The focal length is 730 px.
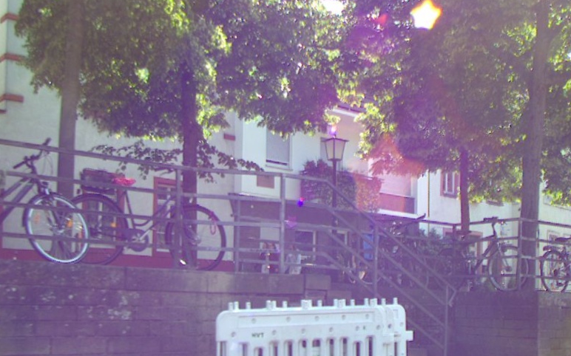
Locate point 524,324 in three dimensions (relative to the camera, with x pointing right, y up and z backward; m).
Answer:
(3.38, -2.01, -10.37)

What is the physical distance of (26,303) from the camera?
6.05m

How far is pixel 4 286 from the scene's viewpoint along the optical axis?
5.98 metres

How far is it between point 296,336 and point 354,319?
73cm

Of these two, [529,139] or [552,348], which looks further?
[529,139]

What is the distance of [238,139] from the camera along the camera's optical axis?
23906 millimetres

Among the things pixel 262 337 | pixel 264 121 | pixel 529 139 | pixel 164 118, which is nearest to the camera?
pixel 262 337

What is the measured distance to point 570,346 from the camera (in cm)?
1049

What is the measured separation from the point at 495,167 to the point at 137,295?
1352 centimetres

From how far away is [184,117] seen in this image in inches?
551

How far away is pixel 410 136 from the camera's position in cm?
1779

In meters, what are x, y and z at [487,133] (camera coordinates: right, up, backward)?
(4.13, 0.85, -15.40)

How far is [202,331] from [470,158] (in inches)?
548

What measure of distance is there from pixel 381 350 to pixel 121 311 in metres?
2.79

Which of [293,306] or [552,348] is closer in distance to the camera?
[293,306]

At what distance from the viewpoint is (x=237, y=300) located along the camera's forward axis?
272 inches

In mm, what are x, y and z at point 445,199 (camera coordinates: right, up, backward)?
(6512, -874, -30265)

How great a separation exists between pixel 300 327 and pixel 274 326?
0.31 m

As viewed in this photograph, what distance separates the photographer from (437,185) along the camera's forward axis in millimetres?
29961

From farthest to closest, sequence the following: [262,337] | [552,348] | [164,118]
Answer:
[164,118]
[552,348]
[262,337]

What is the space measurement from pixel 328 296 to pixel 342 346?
0.70m

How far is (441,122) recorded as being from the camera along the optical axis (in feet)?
58.0
